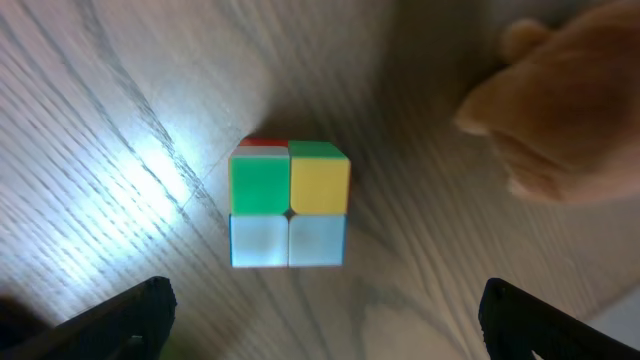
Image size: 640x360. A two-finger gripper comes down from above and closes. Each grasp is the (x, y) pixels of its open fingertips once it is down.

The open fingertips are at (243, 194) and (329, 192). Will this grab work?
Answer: No

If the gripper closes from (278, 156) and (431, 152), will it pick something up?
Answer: No

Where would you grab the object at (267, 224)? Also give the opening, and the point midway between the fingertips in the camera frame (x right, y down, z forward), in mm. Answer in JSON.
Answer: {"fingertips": [[214, 191], [356, 194]], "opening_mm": 72, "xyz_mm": [-18, 6, 166]}

